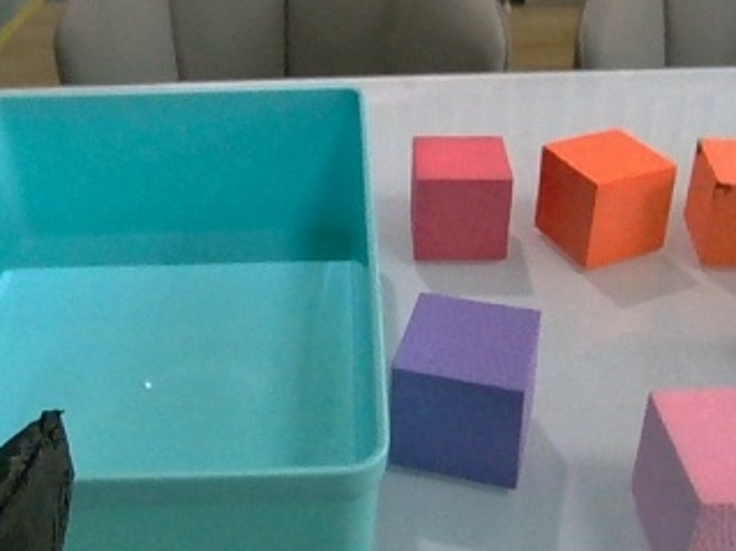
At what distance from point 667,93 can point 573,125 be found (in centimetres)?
11.8

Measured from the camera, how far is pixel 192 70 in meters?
1.021

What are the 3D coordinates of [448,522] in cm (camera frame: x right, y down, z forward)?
(3.5, 10.7, 41.2)

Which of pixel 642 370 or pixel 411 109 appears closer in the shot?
pixel 642 370

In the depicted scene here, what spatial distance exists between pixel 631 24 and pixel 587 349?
1.919 feet

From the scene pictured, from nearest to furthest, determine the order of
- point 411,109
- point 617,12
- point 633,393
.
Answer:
1. point 633,393
2. point 411,109
3. point 617,12

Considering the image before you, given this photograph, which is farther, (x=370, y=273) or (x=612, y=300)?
(x=612, y=300)

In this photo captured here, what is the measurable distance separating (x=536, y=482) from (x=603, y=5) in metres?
0.683

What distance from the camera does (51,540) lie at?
95 mm

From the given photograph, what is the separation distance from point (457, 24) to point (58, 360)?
58.9cm

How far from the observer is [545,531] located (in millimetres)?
409

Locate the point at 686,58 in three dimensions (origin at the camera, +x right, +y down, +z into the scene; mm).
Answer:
(364, -249, 1049)

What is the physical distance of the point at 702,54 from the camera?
41.45 inches

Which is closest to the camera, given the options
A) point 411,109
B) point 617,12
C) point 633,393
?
point 633,393

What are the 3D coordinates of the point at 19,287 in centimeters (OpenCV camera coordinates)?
(-21.5, 0.7, 56.3)

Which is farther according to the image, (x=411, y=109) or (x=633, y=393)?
(x=411, y=109)

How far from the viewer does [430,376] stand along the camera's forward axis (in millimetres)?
397

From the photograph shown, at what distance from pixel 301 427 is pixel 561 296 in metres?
0.185

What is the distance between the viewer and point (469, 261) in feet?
1.913

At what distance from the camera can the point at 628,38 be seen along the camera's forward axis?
97.6 cm

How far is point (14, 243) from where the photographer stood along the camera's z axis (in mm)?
584

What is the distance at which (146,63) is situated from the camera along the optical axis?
971 millimetres

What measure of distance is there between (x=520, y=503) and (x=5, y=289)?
13.20 inches
